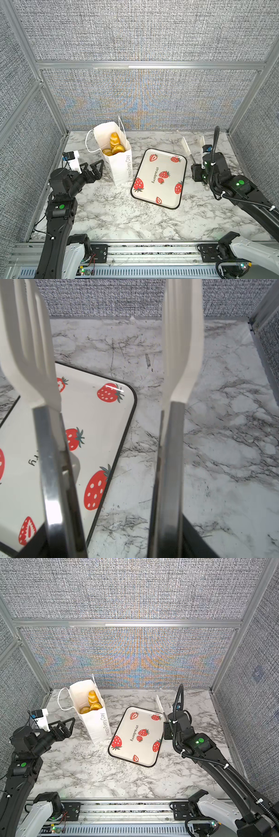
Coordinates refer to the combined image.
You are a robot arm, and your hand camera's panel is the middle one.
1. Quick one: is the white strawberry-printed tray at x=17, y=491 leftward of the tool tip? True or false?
true
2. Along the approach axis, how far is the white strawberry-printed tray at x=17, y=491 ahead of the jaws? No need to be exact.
Close to 0.15 m.
